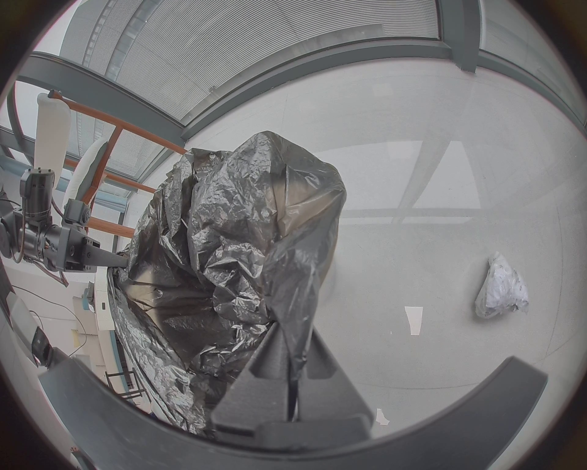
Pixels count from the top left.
Input: Give me the range from the camera to pixel (411, 352). Round it.
Output: 0.20 meters
Input: What distance is pixel (415, 237) from the camera at? Round it.
Output: 0.24 meters
Input: At what distance from the camera does pixel (219, 141) appear? Round it.
Output: 0.59 meters
Input: So how far away from us is pixel (421, 323) in this picture? Round it.
Output: 0.21 meters
Input: Judging from the image, how far is pixel (421, 323) from pixel (219, 141)? Round it.
Output: 0.87 meters
Input: Order pixel (359, 294) and pixel (217, 121) by distance to the camera: which is closest?
Output: pixel (359, 294)
Input: Using depth, how far is pixel (411, 352) from pixel (359, 294)? Round it.
Output: 0.15 meters
